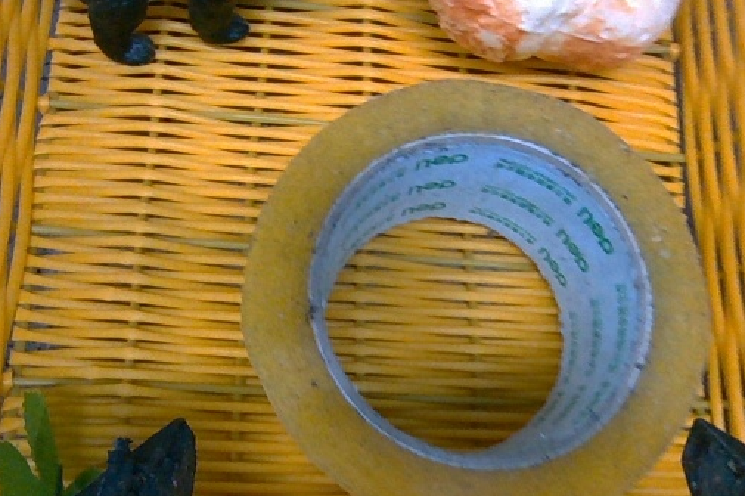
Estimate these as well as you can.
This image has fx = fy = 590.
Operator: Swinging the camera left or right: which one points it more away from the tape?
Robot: Left
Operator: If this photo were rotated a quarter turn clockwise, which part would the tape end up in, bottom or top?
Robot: Bottom
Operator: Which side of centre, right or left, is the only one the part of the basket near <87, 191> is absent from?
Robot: Right
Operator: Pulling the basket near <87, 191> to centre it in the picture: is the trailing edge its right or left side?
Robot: Left
